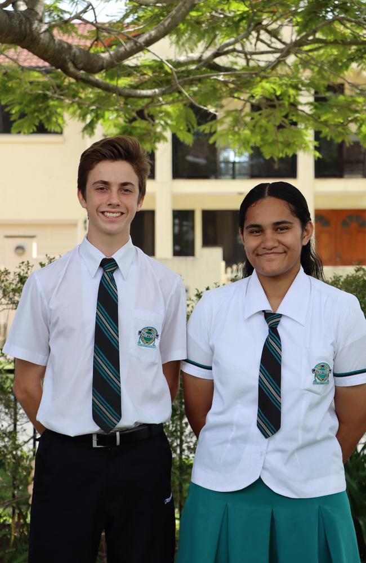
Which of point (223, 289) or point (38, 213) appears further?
point (38, 213)

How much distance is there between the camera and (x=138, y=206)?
301 centimetres

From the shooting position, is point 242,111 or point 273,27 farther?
point 273,27

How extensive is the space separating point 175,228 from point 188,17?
44.6 feet

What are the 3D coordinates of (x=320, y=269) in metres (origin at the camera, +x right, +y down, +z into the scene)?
(0.61, -0.05, 3.08)

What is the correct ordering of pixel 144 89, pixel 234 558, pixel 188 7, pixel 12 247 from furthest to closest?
pixel 12 247, pixel 144 89, pixel 188 7, pixel 234 558

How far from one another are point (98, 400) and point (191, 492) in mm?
498

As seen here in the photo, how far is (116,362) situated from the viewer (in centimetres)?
271

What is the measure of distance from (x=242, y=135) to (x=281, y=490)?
234 inches

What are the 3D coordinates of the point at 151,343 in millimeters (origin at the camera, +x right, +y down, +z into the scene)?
(-127, 251, 2811)

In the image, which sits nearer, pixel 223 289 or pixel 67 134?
pixel 223 289

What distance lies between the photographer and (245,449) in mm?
2508

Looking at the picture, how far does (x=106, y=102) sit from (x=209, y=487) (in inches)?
190

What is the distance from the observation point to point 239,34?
6.20 metres

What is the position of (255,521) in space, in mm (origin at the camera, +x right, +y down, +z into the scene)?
(261, 858, 2477)

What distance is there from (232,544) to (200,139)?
58.4ft

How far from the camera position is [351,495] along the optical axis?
12.6 feet

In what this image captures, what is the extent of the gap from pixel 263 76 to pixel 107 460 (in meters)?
4.80

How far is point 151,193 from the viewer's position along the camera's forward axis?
1870 centimetres

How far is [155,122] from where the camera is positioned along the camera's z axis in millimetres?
7719

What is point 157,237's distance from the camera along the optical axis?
1856 cm

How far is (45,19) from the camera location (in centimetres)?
537

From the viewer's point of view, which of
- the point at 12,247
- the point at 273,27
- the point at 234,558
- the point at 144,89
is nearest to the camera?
the point at 234,558
